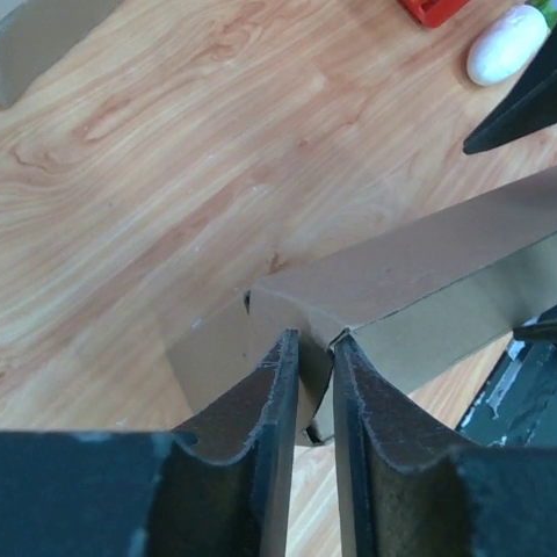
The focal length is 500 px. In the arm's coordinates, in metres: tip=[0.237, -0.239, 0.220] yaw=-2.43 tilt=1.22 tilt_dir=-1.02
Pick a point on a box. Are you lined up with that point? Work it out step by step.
Box: at (432, 289)
Spot straight below the gripper: (192, 392)
Offset right in the picture ≈ 0.041 m
Offset up in the picture ≈ 0.020 m
Picture right, in the arm's axes = (cos(yaw), sin(yaw)) = (cos(-2.43), sin(-2.43)) = (-0.757, -0.653)
Picture up, in the arm's axes = (-sin(yaw), cos(yaw)) = (0.653, -0.757)
Move = offset right × picture right + offset up × picture up = 0.041 × (-0.757, -0.653) + 0.020 × (0.653, -0.757) = (-0.018, -0.042) m
Target = tip + move = (0.237, -0.239) + (-0.018, -0.042) = (0.219, -0.281) m
Length of the move = √((-0.018)² + (-0.042)²) = 0.046 m
Lined up (within 0.02 m)? 0.046 ≥ 0.02, so no
